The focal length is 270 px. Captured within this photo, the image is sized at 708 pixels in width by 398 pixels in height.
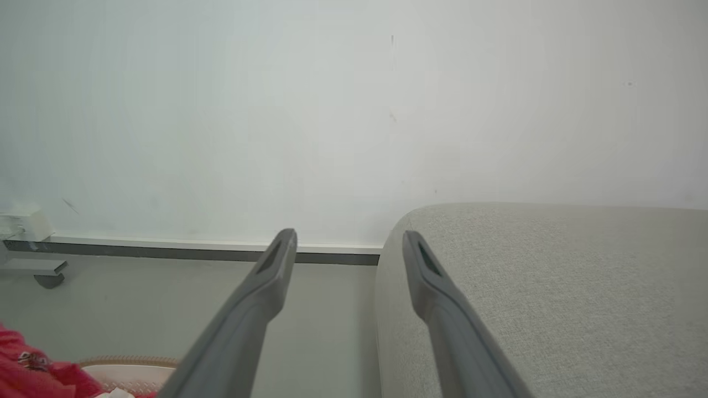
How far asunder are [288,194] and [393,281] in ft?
1.413

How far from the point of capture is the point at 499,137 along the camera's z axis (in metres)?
0.640

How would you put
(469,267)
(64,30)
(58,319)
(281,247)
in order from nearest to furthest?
1. (281,247)
2. (469,267)
3. (64,30)
4. (58,319)

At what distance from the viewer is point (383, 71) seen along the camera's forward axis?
573 mm

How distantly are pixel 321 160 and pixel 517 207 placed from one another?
439 mm

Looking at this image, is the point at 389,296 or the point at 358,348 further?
the point at 358,348

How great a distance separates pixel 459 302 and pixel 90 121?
903 mm

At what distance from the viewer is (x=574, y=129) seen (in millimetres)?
624

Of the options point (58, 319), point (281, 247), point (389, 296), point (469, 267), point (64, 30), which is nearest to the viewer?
point (281, 247)

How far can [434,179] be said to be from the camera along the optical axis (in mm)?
697

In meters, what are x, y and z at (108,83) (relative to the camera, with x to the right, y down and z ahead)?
(-0.553, -0.308, 0.586)

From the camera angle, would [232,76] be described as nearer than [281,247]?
No

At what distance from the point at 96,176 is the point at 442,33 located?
3.020 ft

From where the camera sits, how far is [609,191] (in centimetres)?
70.4

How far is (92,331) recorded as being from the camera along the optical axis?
597 millimetres

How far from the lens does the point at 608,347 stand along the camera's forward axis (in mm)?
210

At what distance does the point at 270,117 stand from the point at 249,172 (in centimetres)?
15.3

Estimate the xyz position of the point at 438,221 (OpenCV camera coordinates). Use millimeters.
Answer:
(130, 3, 411)

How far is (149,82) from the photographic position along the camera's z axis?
1.922 ft

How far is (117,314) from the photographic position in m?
0.643

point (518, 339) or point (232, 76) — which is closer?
point (518, 339)

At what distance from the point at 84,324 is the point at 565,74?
4.053 feet

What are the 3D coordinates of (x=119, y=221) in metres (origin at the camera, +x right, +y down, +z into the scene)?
(-0.684, 0.006, 0.771)
